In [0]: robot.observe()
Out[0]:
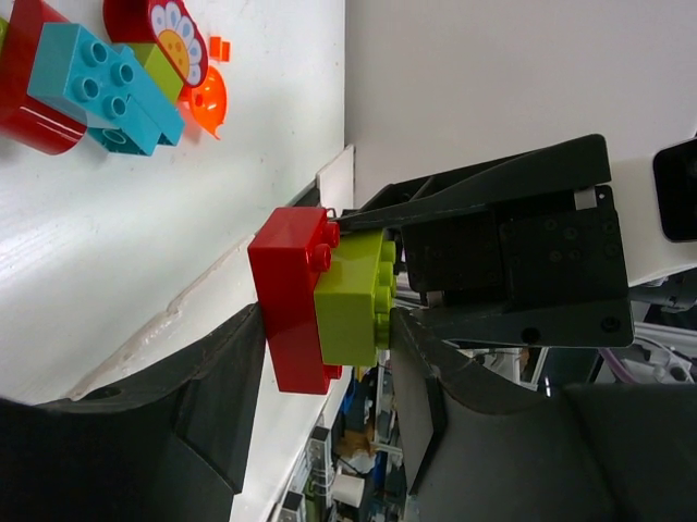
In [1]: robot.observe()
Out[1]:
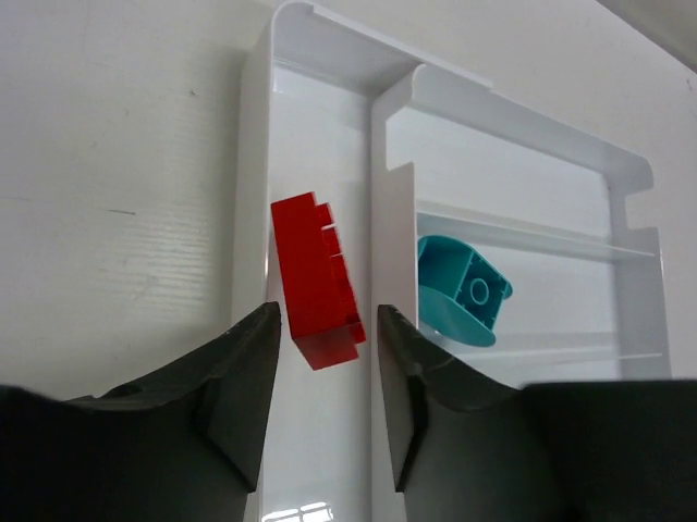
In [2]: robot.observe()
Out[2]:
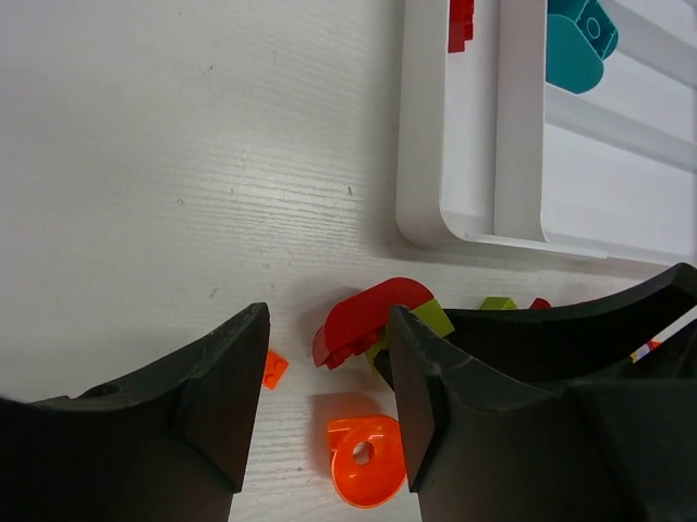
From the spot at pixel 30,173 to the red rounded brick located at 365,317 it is 15 centimeters.
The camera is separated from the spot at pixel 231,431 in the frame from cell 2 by 10 centimeters.
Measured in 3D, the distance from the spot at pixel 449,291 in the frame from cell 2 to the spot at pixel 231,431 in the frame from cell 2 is 19 centimeters.
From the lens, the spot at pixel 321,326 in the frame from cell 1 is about 15 centimeters away.
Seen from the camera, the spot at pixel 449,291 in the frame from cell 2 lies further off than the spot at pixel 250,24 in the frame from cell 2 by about 5 centimeters.
